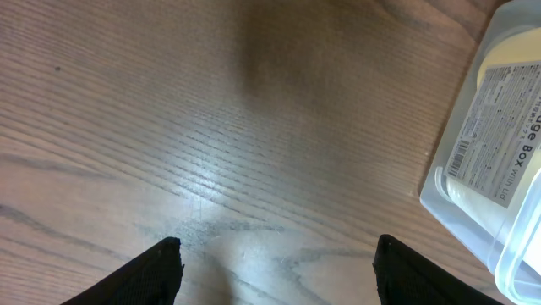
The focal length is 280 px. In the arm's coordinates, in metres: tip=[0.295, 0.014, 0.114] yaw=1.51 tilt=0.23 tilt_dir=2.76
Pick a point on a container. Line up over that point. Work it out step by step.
Container: pixel (500, 238)
Going straight down, the gripper lands at: (260, 159)
Gap right in the picture ~ 0.128 m
Gap up in the picture ~ -0.023 m
Picture right, in the arm's axes = (cos(yaw), sin(yaw)) = (cos(1.51), sin(1.51)) = (0.061, 0.998)
Picture up, in the arm's axes = (-sin(yaw), cos(yaw)) = (-0.998, 0.061)
Move = gap right * picture right + gap up * picture up = 0.128 * (0.061, 0.998) + (-0.023) * (-0.998, 0.061) = (0.031, 0.126) m
Target = tip + move = (0.295, 0.014) + (0.031, 0.126) = (0.326, 0.140) m
Length of the move = sqrt(0.031**2 + 0.126**2) = 0.130 m
Already lined up (within 0.02 m)? 0.130 >= 0.02, so no
